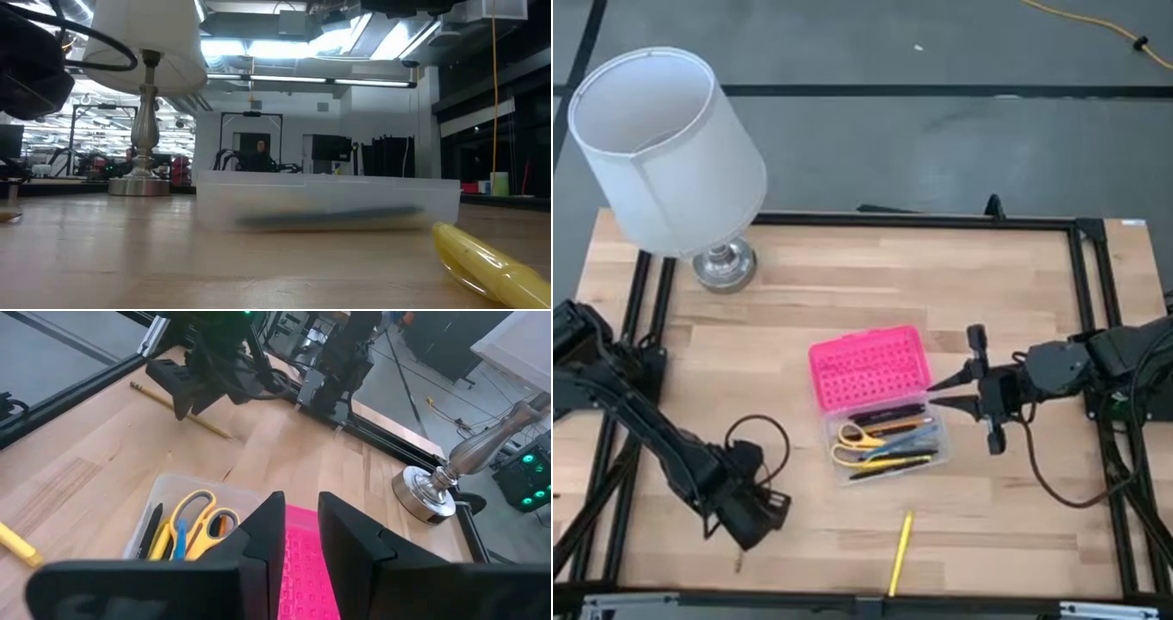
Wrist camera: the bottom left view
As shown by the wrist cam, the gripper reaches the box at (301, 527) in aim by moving down.
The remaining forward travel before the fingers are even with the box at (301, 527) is 24.3 centimetres.
